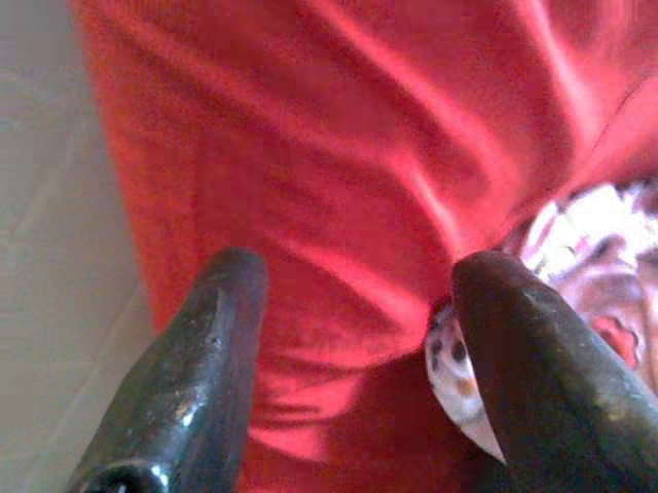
Input: The point at <365, 143> or the point at <236, 272>, farther from camera?
Output: The point at <365, 143>
Input: the depth at the point at <492, 39>?
Output: 153 millimeters
Input: What's the distance from my viewpoint to the point at <594, 394>?
Output: 56 millimeters
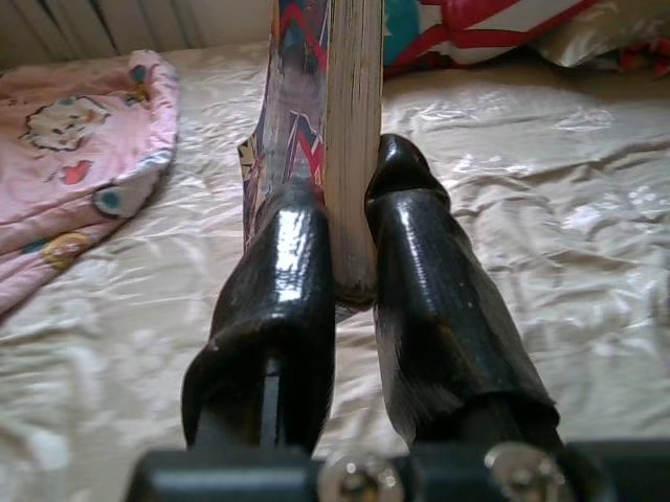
Input: The point at <605, 331> or the point at <634, 211>, farther from camera?
Output: The point at <634, 211>
Input: the depth at the point at <644, 312>?
Output: 523 millimeters
Input: What's the distance from my viewpoint to the point at <508, 158>?
Output: 797 millimeters
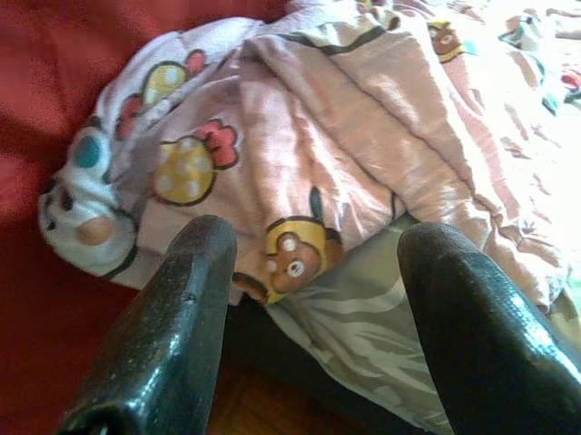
Input: The point at <296, 198> or the point at <277, 341>, farther from camera?
Output: The point at <277, 341>
Input: the depth at the point at <308, 40>?
Output: 350 millimeters
Input: What's the distance from my viewpoint to the point at <272, 242>?
Output: 296 millimeters
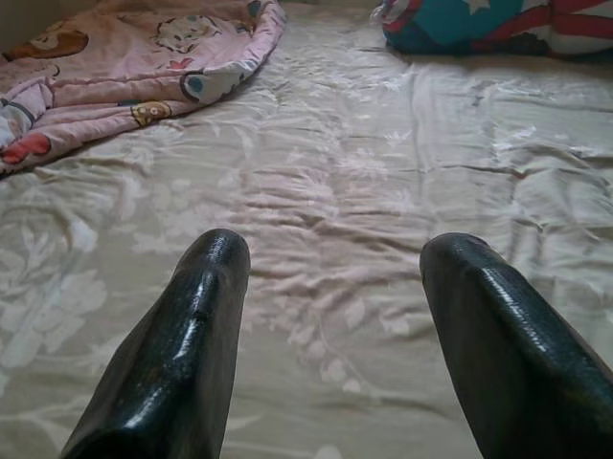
Input: The point at <388, 235> or the point at <606, 30>, farther from camera?
Output: The point at <606, 30>
Input: the depth at the point at <397, 268>?
Output: 465 millimeters
Input: What's the distance from my viewpoint to the point at <192, 37>?
Output: 979 millimeters
